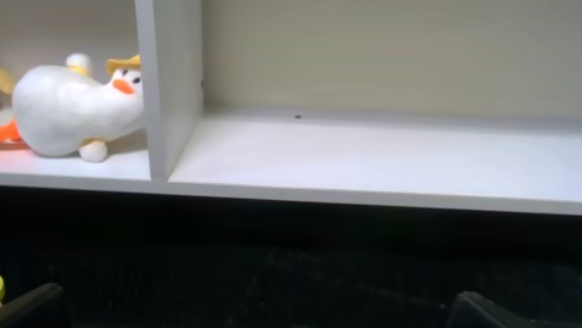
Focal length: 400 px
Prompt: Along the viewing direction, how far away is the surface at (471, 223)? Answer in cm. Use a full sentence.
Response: The depth of the surface at (471, 223) is 42.7 cm.

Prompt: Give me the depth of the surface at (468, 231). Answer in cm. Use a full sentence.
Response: The range from the camera to the surface at (468, 231) is 41.6 cm.

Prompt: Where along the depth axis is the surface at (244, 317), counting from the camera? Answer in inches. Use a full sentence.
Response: The z-distance from the camera to the surface at (244, 317) is 11.9 in.

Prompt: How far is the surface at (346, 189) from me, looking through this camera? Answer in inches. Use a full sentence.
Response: The camera sees the surface at (346, 189) at a depth of 12.2 in.

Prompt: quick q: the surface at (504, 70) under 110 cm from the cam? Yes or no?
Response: yes

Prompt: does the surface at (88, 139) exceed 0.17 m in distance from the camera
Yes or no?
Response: yes

